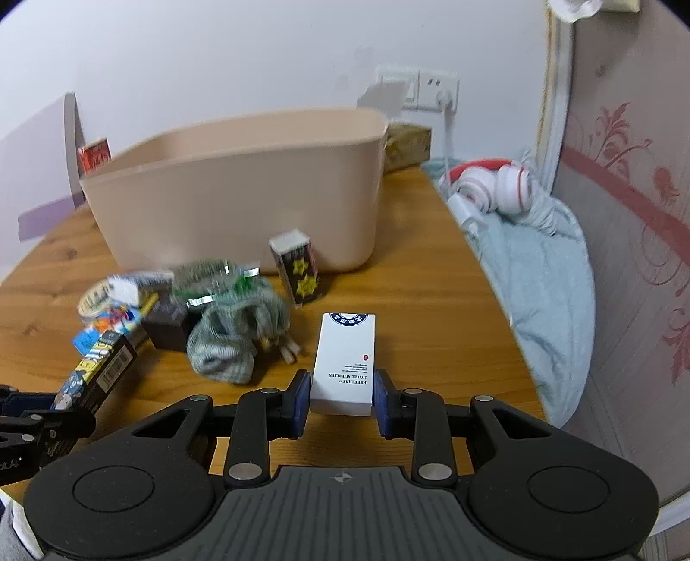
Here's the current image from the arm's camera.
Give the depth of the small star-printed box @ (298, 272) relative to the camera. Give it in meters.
0.24 m.
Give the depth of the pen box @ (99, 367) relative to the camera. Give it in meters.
0.16 m.
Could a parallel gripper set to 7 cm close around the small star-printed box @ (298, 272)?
Yes.
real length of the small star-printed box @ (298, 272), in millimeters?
55 mm.
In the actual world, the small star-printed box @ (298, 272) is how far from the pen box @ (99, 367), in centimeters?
16 cm.
